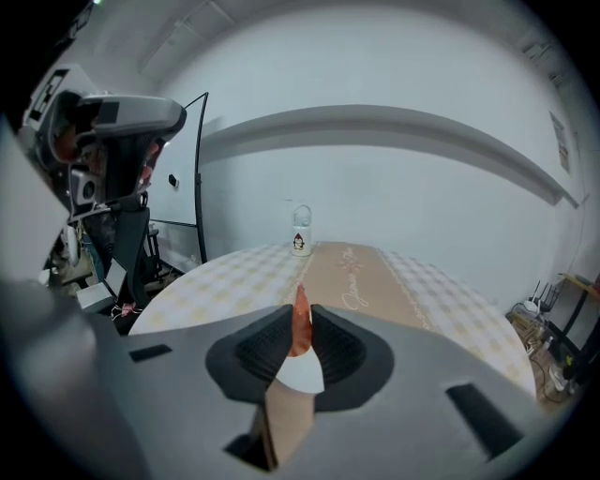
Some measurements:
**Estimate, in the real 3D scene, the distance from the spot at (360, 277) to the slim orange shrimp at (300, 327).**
383 mm

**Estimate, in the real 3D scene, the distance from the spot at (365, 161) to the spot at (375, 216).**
301 mm

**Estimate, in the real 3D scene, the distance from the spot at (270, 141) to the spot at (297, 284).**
914 mm

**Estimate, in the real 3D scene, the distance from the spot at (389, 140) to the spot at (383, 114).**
138 mm

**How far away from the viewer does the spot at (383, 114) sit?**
522 mm

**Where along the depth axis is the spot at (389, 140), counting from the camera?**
598 mm

